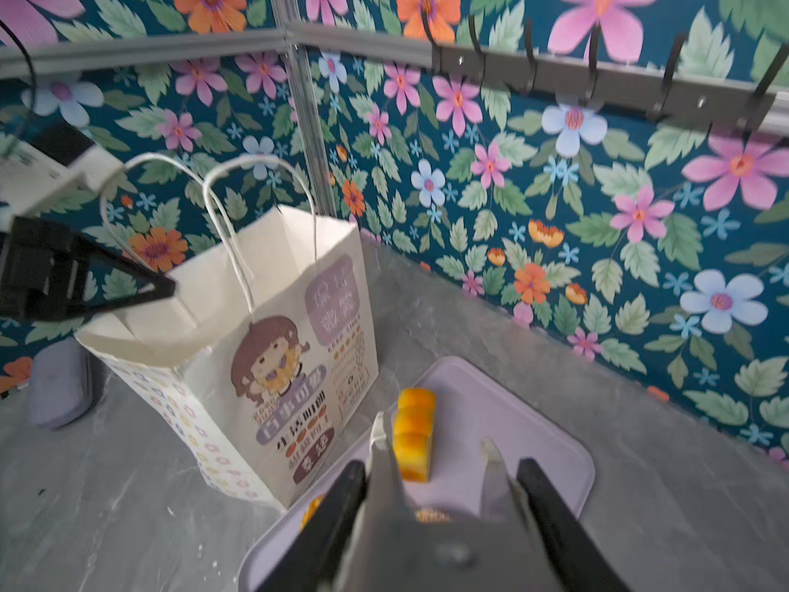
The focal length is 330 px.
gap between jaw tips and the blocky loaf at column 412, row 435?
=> 330 mm
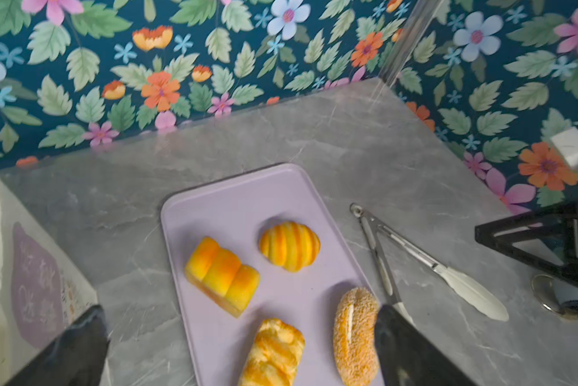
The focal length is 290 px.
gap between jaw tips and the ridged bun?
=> 345 mm
